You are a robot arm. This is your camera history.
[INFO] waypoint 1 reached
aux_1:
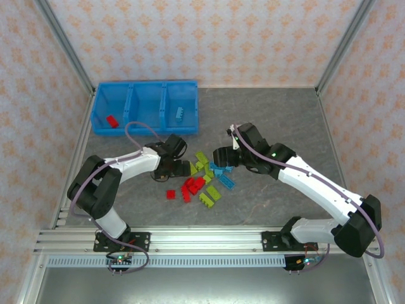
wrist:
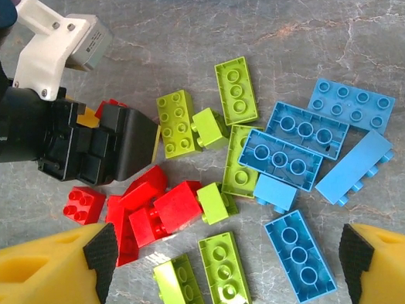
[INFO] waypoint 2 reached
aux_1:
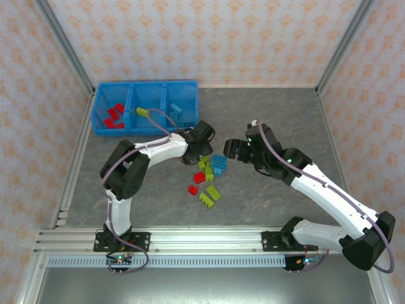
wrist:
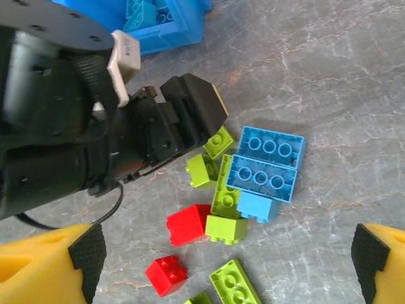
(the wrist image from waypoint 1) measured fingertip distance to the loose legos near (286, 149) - 17.1cm
